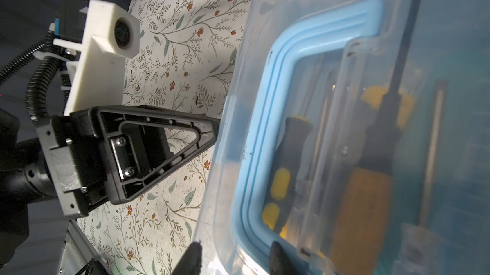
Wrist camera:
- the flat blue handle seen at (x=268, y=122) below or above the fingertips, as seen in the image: above
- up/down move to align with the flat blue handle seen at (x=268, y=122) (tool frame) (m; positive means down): -0.048
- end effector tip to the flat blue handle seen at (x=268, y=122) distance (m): 0.065
